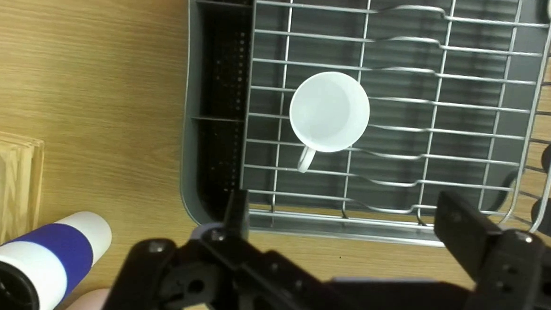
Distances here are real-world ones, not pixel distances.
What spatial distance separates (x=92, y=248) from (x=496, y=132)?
20.10 inches

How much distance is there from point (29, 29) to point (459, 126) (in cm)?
53.6

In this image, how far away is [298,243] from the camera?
0.484 m

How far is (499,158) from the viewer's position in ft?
1.358

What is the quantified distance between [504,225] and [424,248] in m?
0.108

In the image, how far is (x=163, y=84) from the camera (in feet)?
1.462

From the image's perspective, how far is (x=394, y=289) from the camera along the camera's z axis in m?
0.092

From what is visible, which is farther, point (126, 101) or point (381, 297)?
point (126, 101)

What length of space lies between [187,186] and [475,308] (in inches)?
10.76

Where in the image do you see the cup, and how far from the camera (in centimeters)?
(329,112), 31.9 centimeters

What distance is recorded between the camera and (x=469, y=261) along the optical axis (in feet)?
0.432

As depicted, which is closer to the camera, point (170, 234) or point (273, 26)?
point (273, 26)

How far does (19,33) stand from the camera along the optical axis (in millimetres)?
432

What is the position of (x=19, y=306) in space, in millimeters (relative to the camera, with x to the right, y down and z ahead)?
(-239, 142, 323)

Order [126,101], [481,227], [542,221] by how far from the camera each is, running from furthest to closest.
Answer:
[126,101] > [542,221] > [481,227]

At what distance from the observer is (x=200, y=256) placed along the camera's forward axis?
4.38 inches

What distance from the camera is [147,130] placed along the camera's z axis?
1.496 ft

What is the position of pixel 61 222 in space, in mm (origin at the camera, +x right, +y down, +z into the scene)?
(-266, 83, 430)
